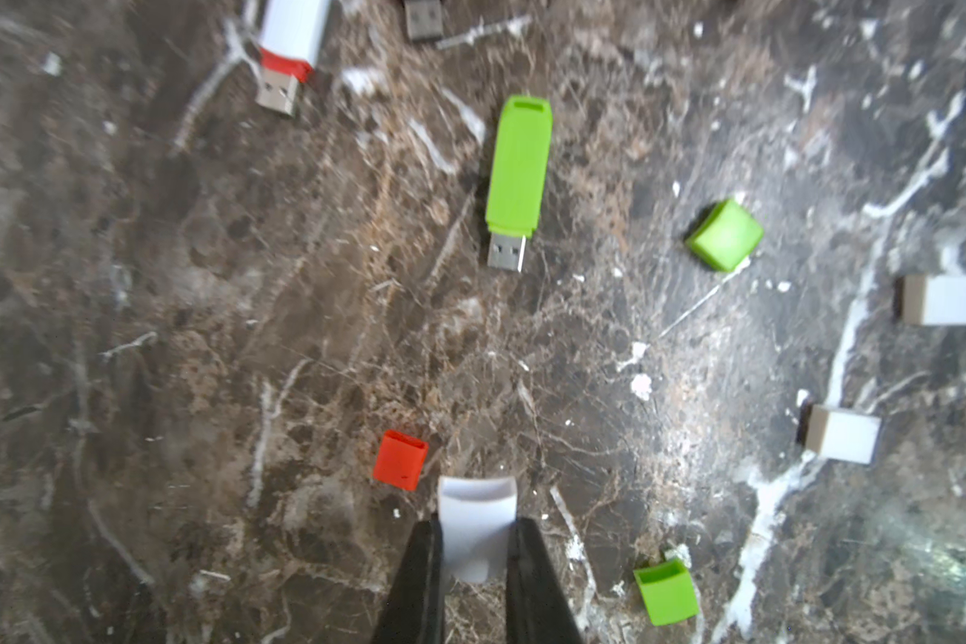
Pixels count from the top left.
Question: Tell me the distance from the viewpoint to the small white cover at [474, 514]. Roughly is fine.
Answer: 9 cm

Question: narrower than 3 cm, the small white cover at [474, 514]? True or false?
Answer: True

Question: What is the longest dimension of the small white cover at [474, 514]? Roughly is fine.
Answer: 2 cm

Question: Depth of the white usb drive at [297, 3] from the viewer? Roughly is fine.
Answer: 14 cm

